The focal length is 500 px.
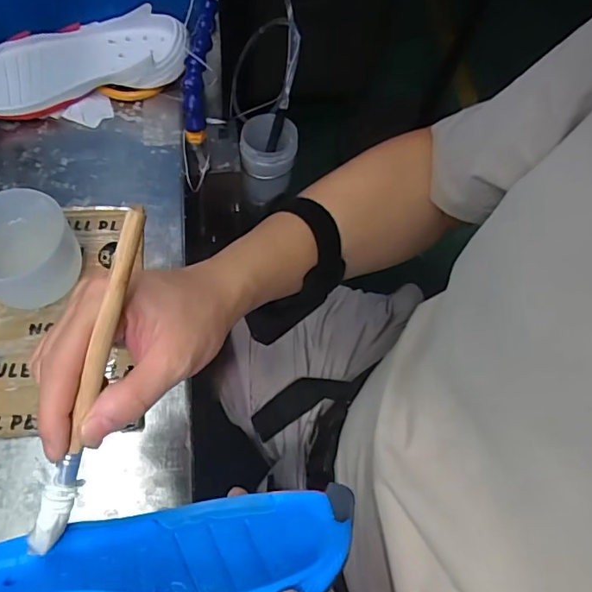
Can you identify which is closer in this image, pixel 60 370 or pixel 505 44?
pixel 60 370

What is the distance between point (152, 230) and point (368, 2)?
97.0 centimetres

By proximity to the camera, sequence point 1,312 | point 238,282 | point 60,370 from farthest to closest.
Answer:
point 1,312 → point 238,282 → point 60,370

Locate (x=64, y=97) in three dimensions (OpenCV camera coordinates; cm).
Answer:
(-27.9, -23.8, 56.1)

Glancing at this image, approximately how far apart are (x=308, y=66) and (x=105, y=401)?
49.96 inches

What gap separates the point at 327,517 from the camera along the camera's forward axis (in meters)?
0.270

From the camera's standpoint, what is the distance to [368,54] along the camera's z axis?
1.355 m

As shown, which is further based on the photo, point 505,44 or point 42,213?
point 505,44

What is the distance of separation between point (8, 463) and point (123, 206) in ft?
0.889

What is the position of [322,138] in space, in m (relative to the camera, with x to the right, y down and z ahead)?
(0.066, -0.477, 1.559)

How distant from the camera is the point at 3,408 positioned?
0.394 m

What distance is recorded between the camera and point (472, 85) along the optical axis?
1632 mm

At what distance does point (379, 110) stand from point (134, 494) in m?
1.421

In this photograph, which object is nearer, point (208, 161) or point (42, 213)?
point (42, 213)

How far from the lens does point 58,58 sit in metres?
0.573

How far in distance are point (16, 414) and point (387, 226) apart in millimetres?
335

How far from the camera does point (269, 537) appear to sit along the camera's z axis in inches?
10.57

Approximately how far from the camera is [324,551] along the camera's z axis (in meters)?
0.249

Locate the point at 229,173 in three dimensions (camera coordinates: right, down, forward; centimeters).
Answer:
(-9.0, -16.0, 65.3)

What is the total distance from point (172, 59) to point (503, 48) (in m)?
1.314

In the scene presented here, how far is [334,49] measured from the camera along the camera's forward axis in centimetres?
130.6

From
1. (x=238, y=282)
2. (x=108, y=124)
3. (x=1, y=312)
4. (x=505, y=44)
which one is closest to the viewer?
(x=238, y=282)

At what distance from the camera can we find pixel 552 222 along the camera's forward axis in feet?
0.863
